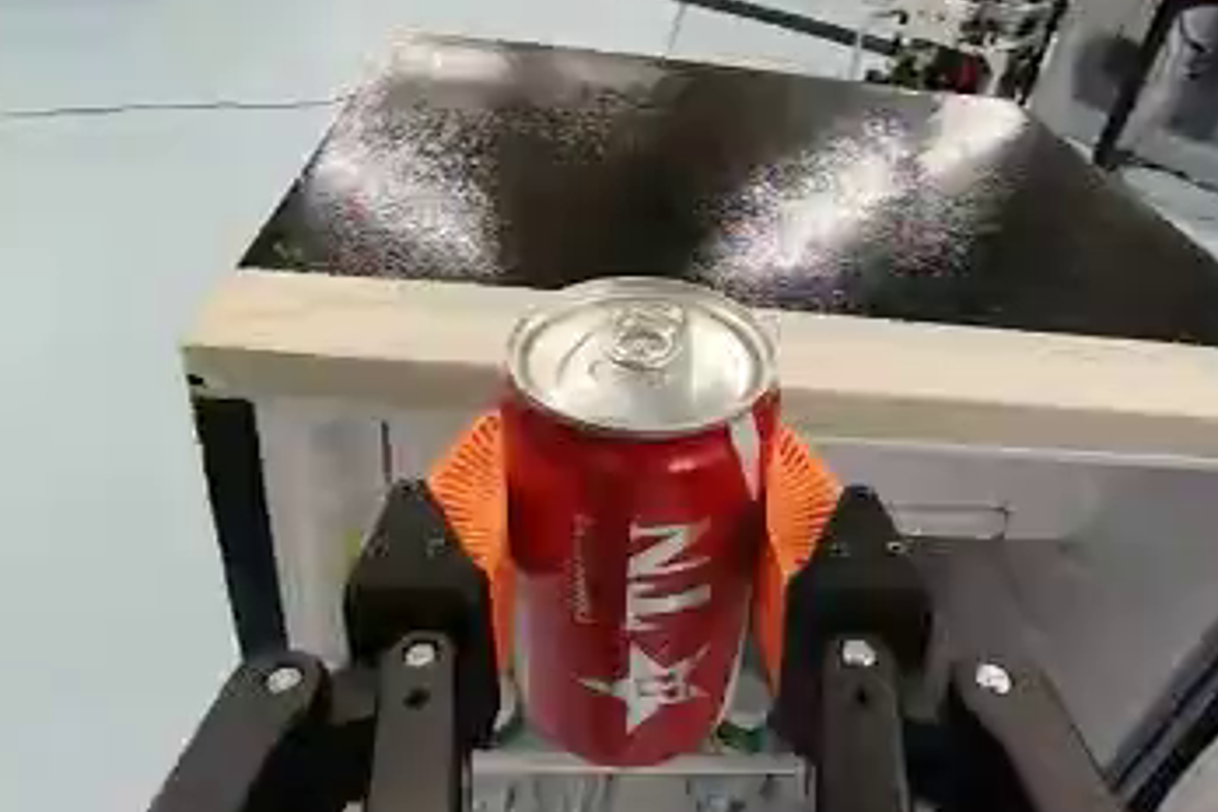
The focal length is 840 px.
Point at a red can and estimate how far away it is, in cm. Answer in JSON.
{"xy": [670, 565], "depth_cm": 17.5}
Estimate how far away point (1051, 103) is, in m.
3.324
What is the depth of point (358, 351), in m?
0.291
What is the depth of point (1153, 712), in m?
0.428
